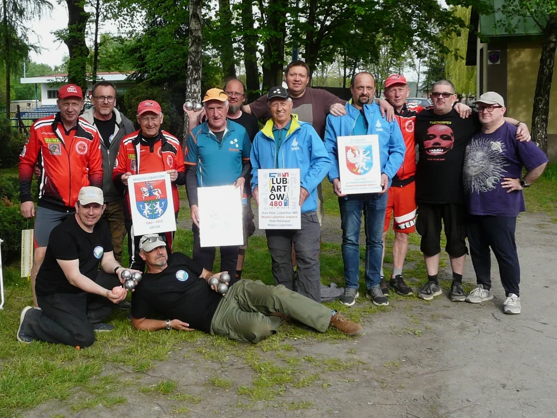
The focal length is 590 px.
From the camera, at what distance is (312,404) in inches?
161

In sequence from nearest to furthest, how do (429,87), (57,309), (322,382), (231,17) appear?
1. (322,382)
2. (57,309)
3. (231,17)
4. (429,87)

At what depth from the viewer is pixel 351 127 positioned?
5996mm

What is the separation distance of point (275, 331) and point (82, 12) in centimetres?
1812

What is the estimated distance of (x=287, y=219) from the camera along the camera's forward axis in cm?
562

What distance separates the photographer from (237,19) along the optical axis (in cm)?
1589

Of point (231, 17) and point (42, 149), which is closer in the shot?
point (42, 149)

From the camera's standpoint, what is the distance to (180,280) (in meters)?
5.31

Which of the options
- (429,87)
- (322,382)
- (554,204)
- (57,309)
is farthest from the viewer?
(429,87)

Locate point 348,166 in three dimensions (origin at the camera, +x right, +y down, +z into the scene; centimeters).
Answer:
(70, -43, 589)

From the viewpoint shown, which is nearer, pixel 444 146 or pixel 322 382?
pixel 322 382

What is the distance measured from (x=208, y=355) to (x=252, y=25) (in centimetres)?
1259

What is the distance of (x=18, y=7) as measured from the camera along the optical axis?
84.1 ft

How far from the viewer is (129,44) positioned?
70.3 feet

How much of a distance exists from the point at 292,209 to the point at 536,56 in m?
16.1

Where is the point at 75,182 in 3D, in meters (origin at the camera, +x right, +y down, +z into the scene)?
(-1.96, -0.26, 5.67)

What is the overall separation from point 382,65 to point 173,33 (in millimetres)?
24173

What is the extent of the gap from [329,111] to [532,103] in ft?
48.3

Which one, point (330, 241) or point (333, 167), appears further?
point (330, 241)

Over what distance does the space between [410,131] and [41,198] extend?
3.83m

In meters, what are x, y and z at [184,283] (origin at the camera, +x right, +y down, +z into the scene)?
(-0.85, 0.68, 5.32)

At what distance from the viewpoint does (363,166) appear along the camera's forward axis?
5.88m

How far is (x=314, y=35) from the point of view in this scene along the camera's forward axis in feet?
57.4
